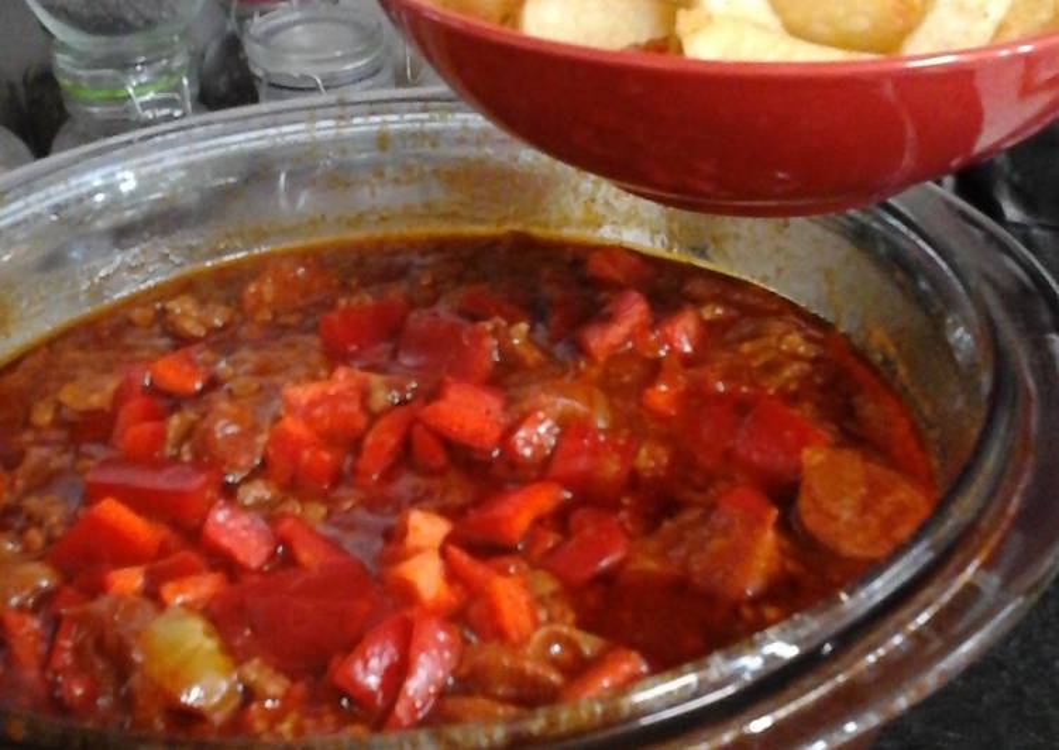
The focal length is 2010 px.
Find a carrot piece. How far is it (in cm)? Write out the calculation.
Pixel: (106, 539)
Edges: (48, 553), (160, 529)
Size in pixels = √((160 - 48)² + (553 - 529)²) = 115 px
Real size ≈ 2.8 cm
Distance = focal length · real size / size in pixels = 2010 · 2.8 / 115 = 48.9 cm
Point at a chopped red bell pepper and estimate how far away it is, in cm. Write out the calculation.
Pixel: (298, 613)
Edges: (217, 629), (382, 598)
Size in pixels = √((382 - 217)² + (629 - 598)²) = 168 px
Real size ≈ 3.9 cm
Distance = focal length · real size / size in pixels = 2010 · 3.9 / 168 = 46.7 cm
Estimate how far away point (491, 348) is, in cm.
55.5
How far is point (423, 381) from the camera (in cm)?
55.1
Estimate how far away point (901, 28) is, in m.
0.38
